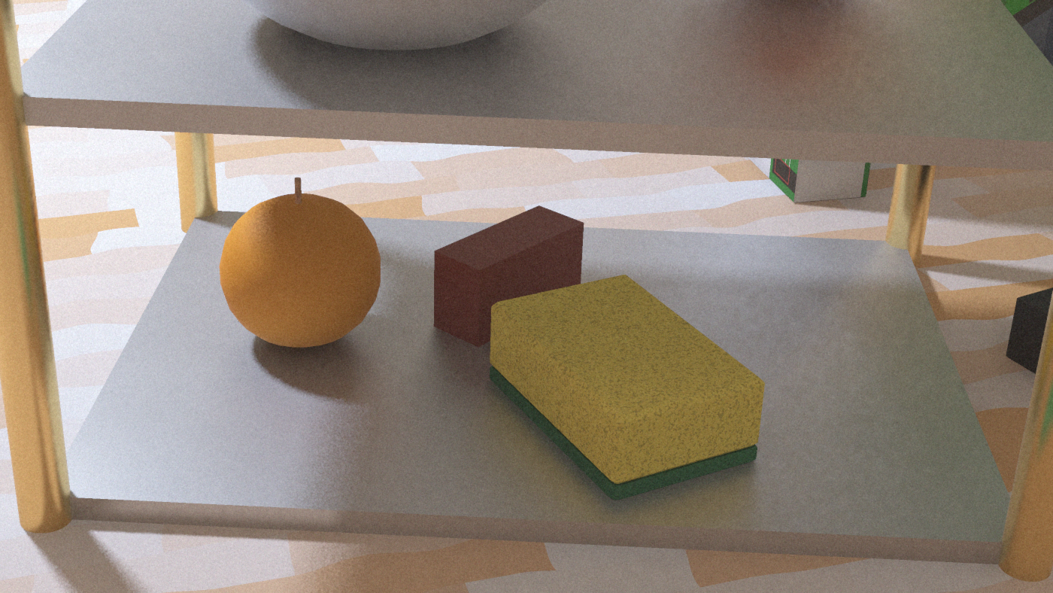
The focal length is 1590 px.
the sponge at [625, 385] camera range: 548 millimetres
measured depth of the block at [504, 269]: 634 millimetres
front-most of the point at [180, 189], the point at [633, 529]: The point at [633, 529]
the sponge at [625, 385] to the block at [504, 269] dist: 105 millimetres
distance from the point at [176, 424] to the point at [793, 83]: 252 millimetres
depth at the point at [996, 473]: 568 millimetres
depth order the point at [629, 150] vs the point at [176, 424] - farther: The point at [176, 424]
